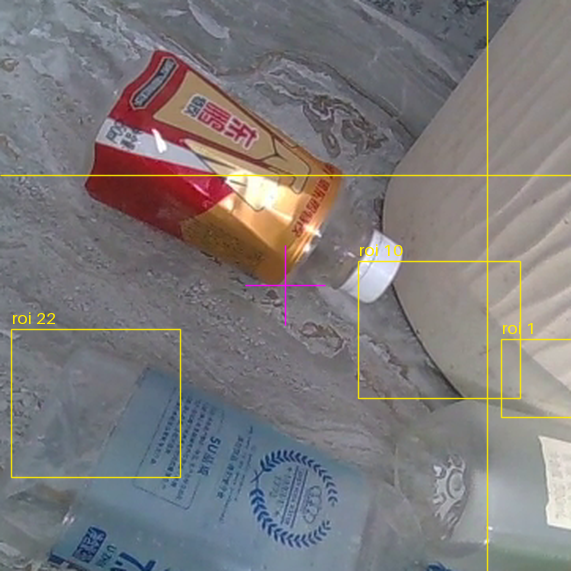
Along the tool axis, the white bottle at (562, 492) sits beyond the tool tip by 105 mm.
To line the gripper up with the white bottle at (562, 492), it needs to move 98 mm right.
